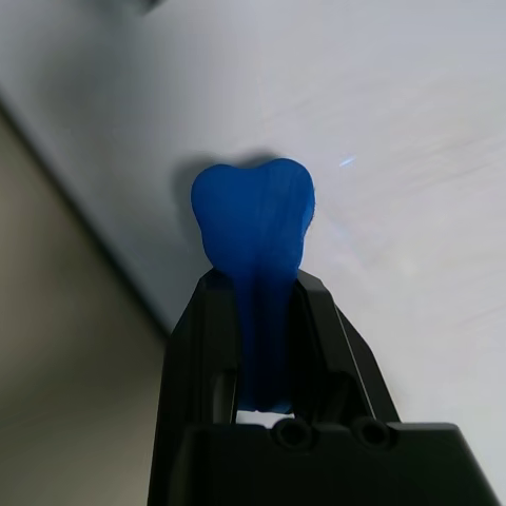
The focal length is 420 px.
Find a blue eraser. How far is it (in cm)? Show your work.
Pixel: (253, 213)
Edges: (250, 169), (272, 411)
Size in the image = sqrt((272 - 250)^2 + (411 - 169)^2) = 243 px
True size: about 7.0 cm
Depth = focal length * true size / size in the image = 420 * 7.0 / 243 = 12.1 cm
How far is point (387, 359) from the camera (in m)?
0.15
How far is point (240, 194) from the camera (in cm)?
12.3
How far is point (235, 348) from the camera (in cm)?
8.9
